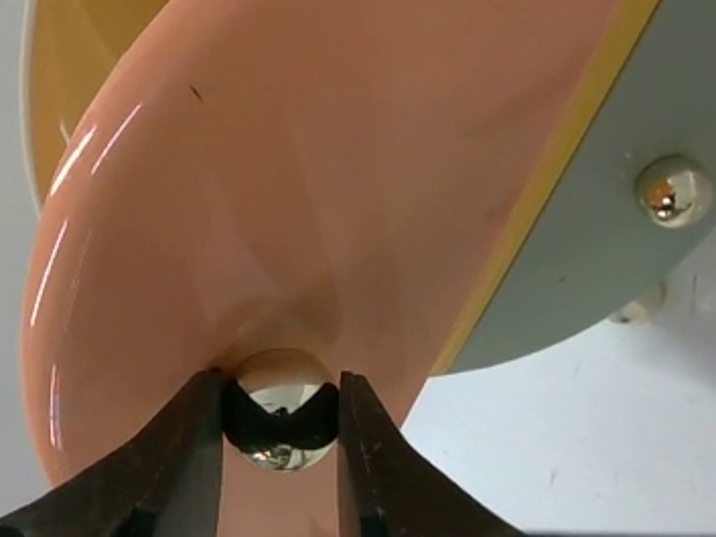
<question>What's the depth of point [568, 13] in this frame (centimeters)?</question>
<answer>12.6 cm</answer>
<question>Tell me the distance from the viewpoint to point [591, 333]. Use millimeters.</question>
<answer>385 mm</answer>
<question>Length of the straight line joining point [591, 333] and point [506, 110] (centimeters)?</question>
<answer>27.1 cm</answer>
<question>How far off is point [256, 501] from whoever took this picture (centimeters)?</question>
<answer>18.6 cm</answer>
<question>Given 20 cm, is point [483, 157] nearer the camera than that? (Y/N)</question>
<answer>Y</answer>
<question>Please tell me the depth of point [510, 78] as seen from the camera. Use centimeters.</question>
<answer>13.1 cm</answer>
